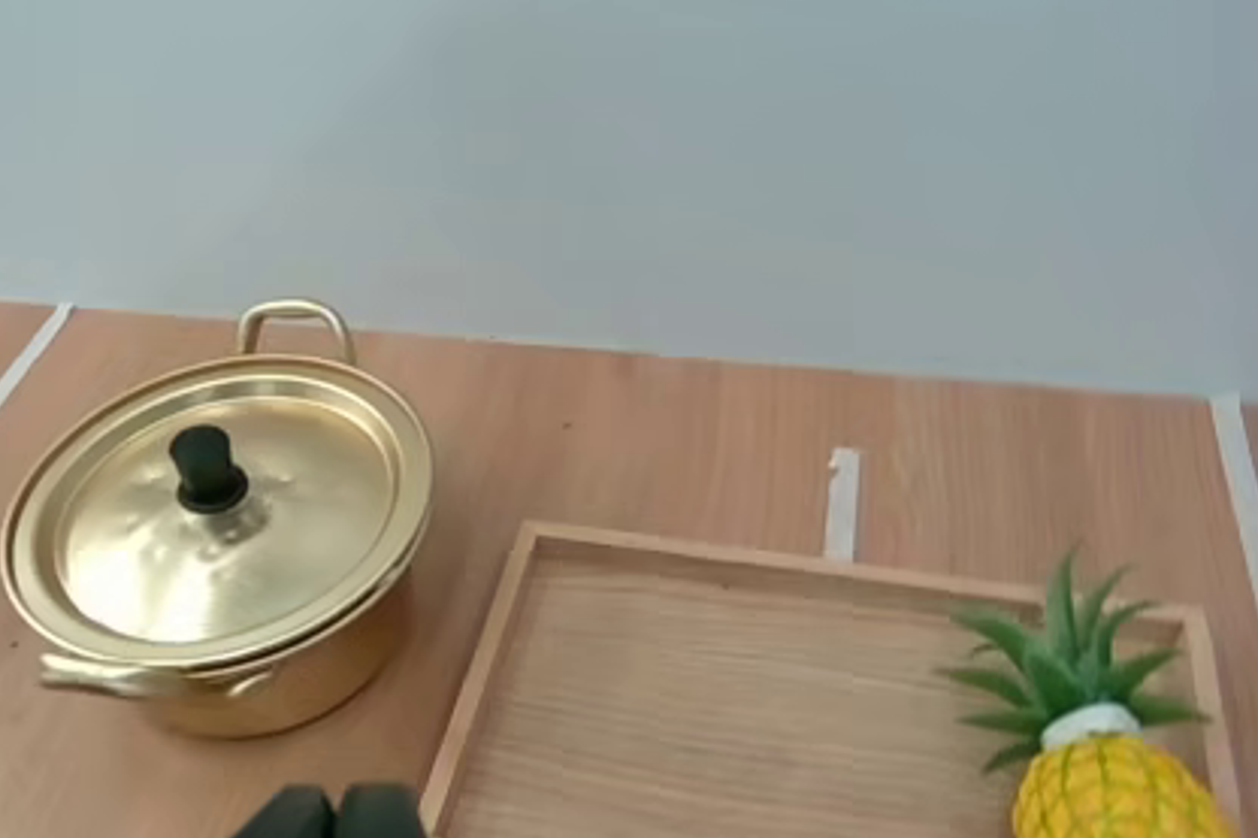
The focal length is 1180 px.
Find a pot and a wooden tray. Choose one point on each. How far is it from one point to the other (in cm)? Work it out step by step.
Pot: pixel (213, 540), depth ≈ 43.9 cm
Wooden tray: pixel (712, 751), depth ≈ 42.8 cm
Difference in the image plane ≈ 20.0 cm
Depth difference = 43.9 - 42.8 = 1.1 cm
Distance = √(difference in the image plane² + depth difference²) = √(20.0² + 1.1²) = 20.0 cm
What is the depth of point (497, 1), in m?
0.492
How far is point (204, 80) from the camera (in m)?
0.558
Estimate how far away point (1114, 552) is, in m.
0.480
